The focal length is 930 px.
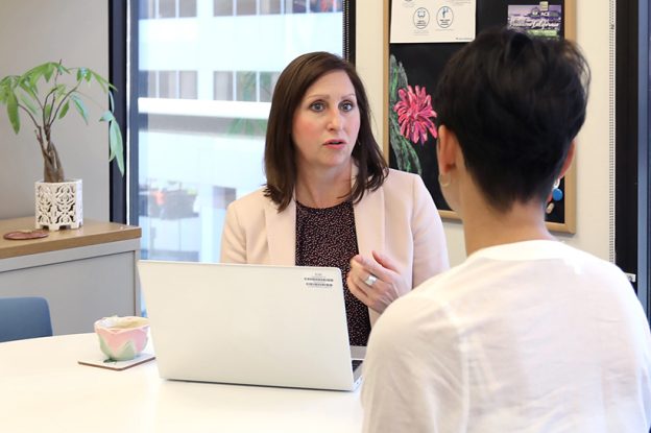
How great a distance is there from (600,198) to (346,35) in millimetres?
1148

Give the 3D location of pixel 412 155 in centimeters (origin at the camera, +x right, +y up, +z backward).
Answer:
(30, 21, -323)

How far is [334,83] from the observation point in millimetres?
2475

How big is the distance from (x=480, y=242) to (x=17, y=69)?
321 centimetres

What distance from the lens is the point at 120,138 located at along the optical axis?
12.7ft

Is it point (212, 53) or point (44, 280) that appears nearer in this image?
point (44, 280)

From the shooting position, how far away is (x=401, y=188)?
2479mm

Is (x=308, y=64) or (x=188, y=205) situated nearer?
(x=308, y=64)

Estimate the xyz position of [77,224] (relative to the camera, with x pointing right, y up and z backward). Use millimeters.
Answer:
(-982, -33, -3670)

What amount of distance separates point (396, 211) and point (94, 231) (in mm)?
1603

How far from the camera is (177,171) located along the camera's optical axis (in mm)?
4332

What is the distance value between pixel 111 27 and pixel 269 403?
2887 millimetres

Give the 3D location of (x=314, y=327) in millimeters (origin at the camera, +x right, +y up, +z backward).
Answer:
(-20, -207, -1731)

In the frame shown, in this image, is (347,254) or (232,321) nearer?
(232,321)

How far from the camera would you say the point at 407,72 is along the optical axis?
3211 mm

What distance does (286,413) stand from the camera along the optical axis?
5.71 ft

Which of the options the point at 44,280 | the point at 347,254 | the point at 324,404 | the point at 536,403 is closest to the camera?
the point at 536,403

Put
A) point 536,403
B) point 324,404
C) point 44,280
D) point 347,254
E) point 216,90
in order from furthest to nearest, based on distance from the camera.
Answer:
1. point 216,90
2. point 44,280
3. point 347,254
4. point 324,404
5. point 536,403

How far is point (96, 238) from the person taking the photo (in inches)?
140

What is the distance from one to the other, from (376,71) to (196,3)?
123cm

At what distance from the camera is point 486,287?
1.01 m

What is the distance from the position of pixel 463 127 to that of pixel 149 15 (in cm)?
354

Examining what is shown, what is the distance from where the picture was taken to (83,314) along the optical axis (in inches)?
141
